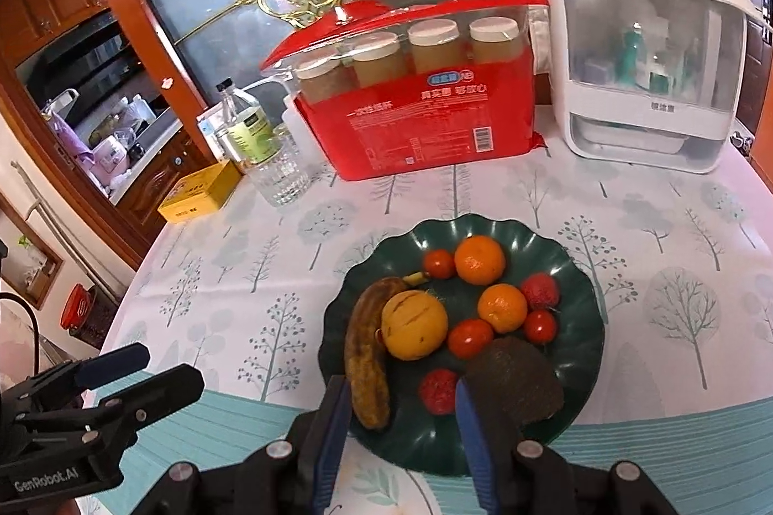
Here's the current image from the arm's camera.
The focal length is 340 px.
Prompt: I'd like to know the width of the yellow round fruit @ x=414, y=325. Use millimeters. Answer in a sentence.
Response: The width across the yellow round fruit @ x=414, y=325 works out to 52 millimeters.

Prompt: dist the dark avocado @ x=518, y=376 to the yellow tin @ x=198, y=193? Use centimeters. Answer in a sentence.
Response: A string stretched from the dark avocado @ x=518, y=376 to the yellow tin @ x=198, y=193 would measure 59.9 centimeters.

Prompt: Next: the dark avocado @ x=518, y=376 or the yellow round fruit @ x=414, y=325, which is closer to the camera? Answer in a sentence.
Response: Weighing the dark avocado @ x=518, y=376 against the yellow round fruit @ x=414, y=325 for camera distance, the nearer is the dark avocado.

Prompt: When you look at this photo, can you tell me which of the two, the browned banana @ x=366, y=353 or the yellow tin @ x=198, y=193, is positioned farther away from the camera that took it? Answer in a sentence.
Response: Between the browned banana @ x=366, y=353 and the yellow tin @ x=198, y=193, the more distant from the lens is the yellow tin.

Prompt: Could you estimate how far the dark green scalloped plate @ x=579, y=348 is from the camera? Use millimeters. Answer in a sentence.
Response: The dark green scalloped plate @ x=579, y=348 is at a depth of 231 millimeters.

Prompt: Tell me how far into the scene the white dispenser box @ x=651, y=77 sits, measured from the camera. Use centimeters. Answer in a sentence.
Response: Measured from the camera, the white dispenser box @ x=651, y=77 is 23.9 centimeters away.

